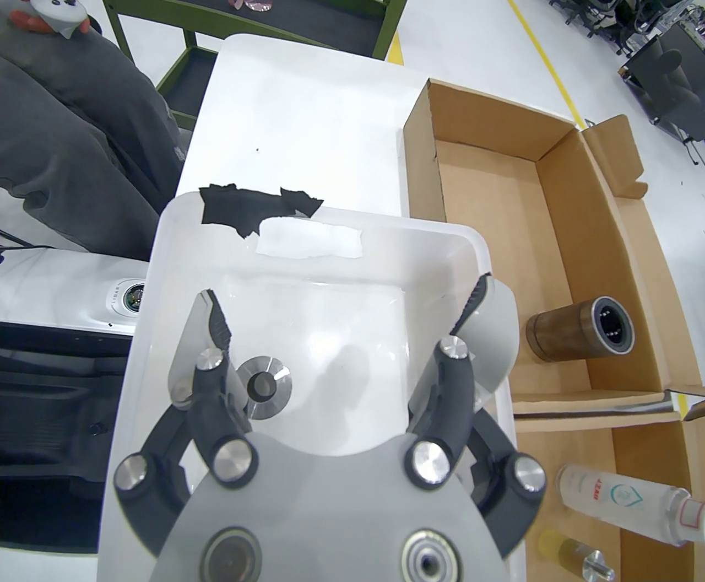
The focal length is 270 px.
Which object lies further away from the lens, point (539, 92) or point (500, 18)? point (500, 18)
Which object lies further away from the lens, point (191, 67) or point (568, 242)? point (191, 67)
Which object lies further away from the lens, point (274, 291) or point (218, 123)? point (218, 123)
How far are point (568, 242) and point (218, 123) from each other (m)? 0.436
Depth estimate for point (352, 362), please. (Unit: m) 0.230
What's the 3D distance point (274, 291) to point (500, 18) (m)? 3.245
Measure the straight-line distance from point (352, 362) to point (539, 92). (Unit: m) 2.474
